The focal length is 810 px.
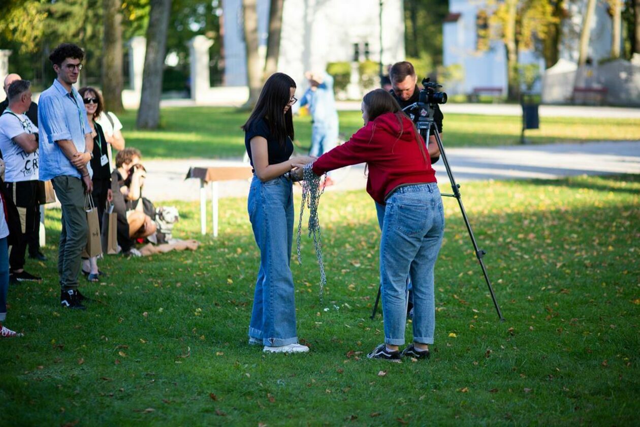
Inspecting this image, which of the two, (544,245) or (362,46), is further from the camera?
(362,46)

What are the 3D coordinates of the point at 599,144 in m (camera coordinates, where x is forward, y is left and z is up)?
(24.06, -8.31, 2.06)

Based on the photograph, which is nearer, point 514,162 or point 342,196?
point 342,196

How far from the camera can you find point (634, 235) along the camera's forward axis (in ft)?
37.4

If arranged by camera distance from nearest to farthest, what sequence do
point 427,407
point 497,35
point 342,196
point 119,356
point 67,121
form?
point 427,407
point 119,356
point 67,121
point 342,196
point 497,35

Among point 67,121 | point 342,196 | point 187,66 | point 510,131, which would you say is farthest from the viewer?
point 187,66

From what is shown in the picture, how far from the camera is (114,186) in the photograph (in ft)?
30.7

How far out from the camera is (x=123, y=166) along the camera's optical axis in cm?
980

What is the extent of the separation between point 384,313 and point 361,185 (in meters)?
11.2

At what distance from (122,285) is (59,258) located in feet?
3.51

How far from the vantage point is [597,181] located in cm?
1694

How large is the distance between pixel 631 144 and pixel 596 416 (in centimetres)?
2057

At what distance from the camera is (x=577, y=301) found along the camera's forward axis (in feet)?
26.3

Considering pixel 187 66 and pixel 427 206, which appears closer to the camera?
pixel 427 206

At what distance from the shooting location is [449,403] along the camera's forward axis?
5031 millimetres

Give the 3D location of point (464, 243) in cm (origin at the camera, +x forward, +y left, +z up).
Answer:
(1106, -197, -41)

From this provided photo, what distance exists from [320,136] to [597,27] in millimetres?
44599

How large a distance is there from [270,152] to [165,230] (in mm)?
5007

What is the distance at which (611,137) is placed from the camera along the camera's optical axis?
25734 mm

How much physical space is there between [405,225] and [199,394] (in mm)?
1775

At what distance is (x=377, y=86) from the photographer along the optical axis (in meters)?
48.0

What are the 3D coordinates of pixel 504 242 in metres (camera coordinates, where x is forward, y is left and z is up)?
(11.08, -2.52, -0.40)

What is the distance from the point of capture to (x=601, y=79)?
44500 millimetres
